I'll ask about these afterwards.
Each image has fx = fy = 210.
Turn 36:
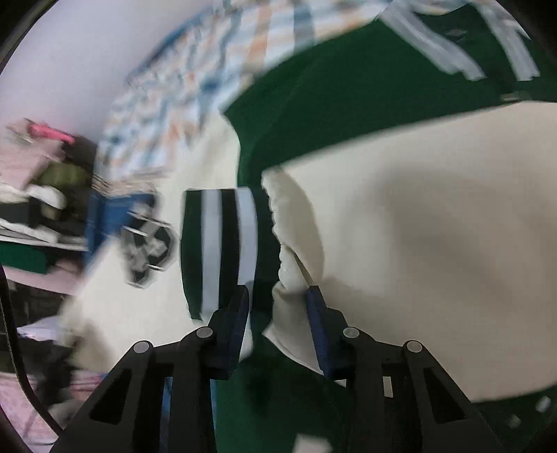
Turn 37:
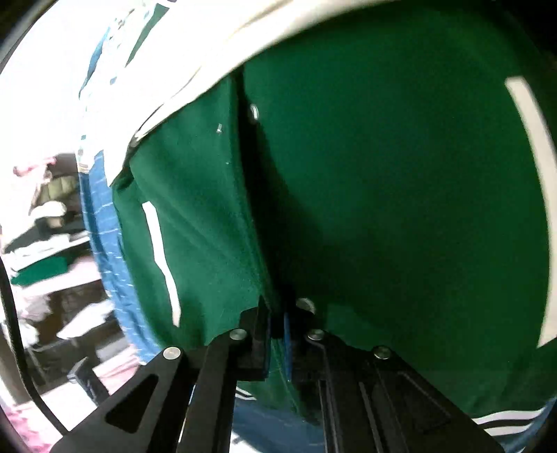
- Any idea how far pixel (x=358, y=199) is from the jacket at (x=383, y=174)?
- 0.018 m.
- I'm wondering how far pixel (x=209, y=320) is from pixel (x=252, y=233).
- 0.110 m.
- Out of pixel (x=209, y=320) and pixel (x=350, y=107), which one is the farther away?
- Pixel (x=209, y=320).
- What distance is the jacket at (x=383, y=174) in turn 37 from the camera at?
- 0.092 m.
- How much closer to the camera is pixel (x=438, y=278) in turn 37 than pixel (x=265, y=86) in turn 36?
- 0.063 m.
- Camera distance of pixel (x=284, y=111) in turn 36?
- 0.143 m.
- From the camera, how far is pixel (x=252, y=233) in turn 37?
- 0.114 m.
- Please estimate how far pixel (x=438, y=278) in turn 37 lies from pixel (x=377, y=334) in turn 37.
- 0.052 m.
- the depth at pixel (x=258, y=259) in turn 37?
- 0.112 m.
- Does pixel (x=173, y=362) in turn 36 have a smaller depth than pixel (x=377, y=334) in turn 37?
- Yep.
